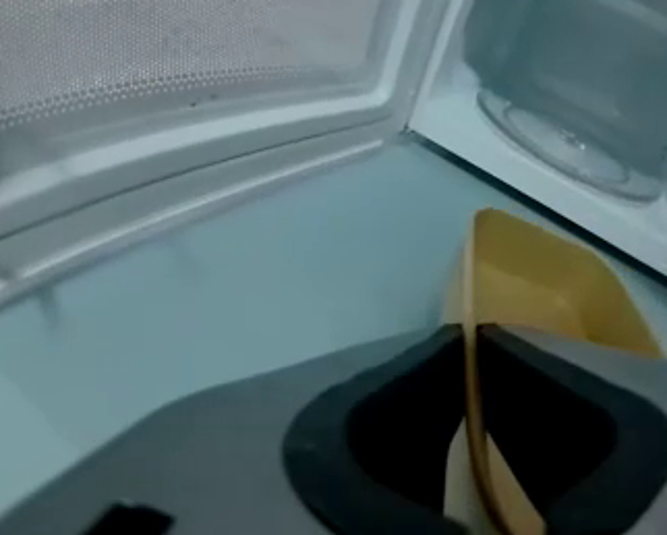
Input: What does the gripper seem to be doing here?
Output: It seems to be holding a yellow container by its edge near an open microwave, perhaps to put it in or after taking it out.
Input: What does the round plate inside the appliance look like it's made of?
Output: It looks like it is made of clear glass.
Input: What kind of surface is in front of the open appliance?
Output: It is a smooth, plain, pale blue-looking surface.
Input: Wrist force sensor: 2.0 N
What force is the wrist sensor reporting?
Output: 2.0 N
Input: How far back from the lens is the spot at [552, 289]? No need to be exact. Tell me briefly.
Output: 15cm or so.
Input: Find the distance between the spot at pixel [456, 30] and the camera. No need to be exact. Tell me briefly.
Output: Looks like 20cm.
